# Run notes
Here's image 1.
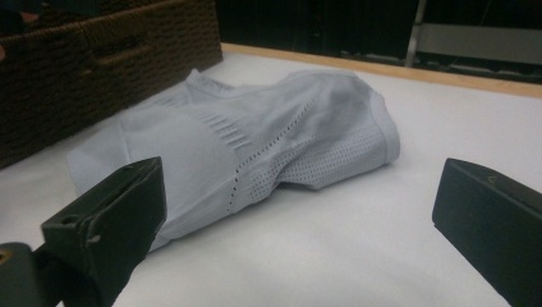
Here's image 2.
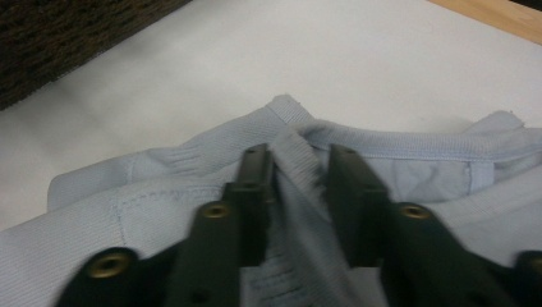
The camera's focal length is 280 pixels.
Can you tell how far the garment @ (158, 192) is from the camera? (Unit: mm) 127
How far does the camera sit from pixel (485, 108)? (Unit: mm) 217
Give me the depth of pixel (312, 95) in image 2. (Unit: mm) 226
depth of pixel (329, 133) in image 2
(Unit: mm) 158
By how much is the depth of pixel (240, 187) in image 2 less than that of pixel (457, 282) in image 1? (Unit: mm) 96
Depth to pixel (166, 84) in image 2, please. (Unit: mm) 234
